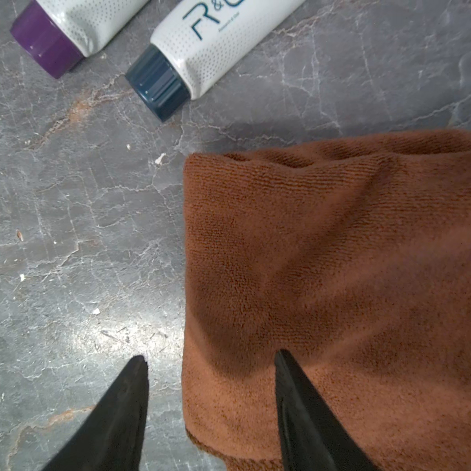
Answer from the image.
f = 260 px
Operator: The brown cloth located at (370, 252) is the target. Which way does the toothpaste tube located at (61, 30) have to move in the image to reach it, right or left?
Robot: right
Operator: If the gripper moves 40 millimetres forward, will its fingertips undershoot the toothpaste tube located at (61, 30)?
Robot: yes
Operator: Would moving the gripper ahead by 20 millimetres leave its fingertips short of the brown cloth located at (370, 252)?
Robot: yes
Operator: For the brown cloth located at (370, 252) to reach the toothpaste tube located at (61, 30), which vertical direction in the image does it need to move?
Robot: up
